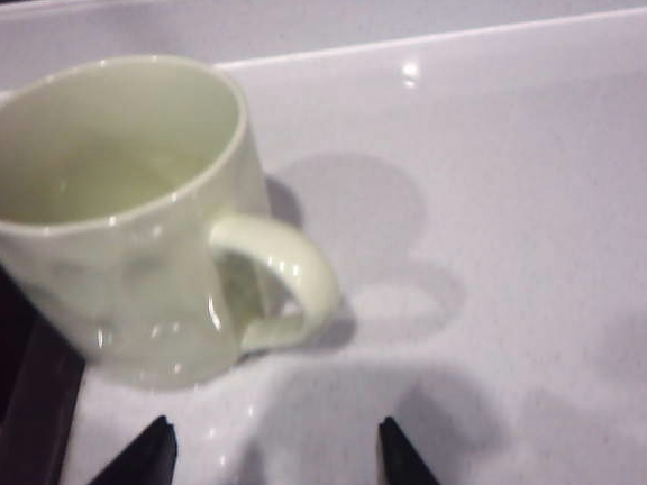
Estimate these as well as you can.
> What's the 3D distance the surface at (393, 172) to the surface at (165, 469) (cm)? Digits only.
21.1
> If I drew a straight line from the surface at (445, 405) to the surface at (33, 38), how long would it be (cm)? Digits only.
34.2
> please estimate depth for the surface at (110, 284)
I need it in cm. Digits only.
14.3
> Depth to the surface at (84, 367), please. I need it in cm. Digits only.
20.6
